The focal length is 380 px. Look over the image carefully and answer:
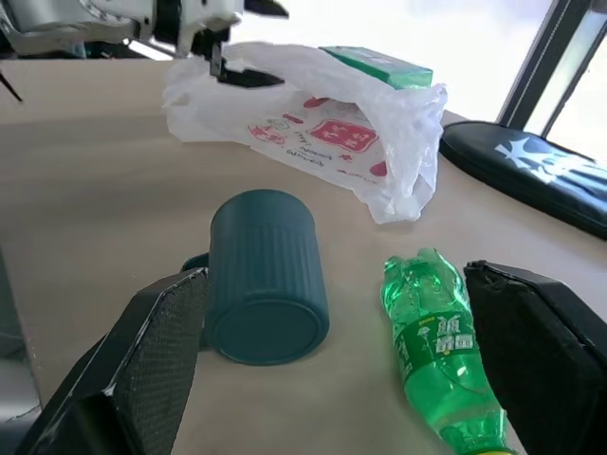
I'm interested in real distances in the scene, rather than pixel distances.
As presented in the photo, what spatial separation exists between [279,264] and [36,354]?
156 millimetres

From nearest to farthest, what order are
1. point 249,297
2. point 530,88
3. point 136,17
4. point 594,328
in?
point 594,328
point 249,297
point 136,17
point 530,88

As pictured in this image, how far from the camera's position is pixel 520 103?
35.63 inches

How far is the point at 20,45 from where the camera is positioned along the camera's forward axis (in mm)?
309

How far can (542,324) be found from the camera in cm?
6.8

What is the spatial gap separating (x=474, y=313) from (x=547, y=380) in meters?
0.03

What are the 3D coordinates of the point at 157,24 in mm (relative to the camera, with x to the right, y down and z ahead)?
(-129, -188, 342)

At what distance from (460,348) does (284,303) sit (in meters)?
0.10

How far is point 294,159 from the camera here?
464 millimetres

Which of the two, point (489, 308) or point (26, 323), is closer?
point (489, 308)

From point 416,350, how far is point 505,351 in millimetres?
154

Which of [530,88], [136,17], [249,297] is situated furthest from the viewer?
[530,88]

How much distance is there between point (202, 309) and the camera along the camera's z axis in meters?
0.10

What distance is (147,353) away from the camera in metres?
0.07

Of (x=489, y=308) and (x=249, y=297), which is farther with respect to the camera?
(x=249, y=297)

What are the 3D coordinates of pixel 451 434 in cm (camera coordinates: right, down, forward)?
(8.1, 10.9, 19.3)

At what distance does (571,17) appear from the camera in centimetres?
83.0

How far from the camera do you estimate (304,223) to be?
0.878 feet

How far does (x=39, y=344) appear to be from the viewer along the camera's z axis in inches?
8.99

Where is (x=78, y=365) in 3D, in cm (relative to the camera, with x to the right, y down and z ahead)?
(-3.6, 2.3, 6.1)

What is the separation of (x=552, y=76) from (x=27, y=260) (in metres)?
1.09

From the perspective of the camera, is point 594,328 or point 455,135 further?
point 455,135

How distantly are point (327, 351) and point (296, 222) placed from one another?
8.9cm
